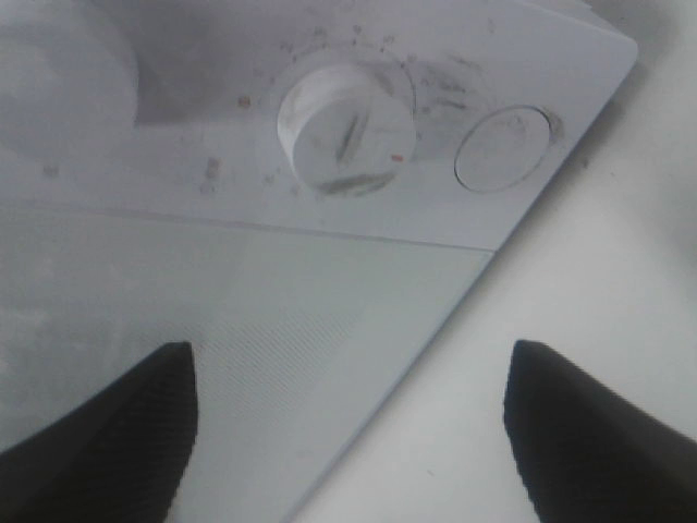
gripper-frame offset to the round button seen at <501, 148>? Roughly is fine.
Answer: 5 centimeters right / 4 centimeters up / 8 centimeters forward.
